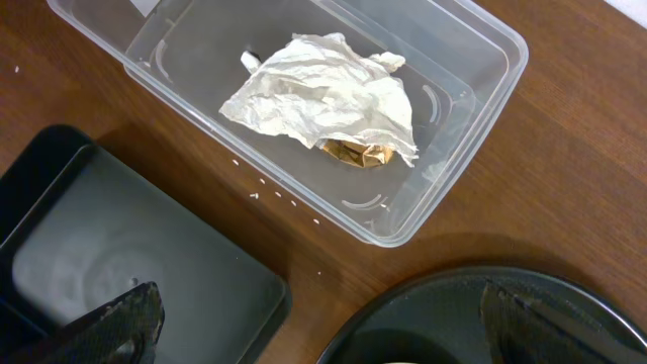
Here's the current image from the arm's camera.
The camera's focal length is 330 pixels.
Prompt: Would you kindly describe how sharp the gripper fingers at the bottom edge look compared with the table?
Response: The gripper fingers look blurry, while the table is fairly sharp.

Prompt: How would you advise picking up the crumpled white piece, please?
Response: Pinch it gently by a raised fold

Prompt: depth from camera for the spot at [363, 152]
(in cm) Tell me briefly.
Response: It's roughly 29.8 cm from the lens.

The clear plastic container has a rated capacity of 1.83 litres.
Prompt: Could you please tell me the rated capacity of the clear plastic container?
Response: The clear plastic container has a rated capacity of 1.83 litres.

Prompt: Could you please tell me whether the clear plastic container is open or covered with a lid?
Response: Open, with no lid on

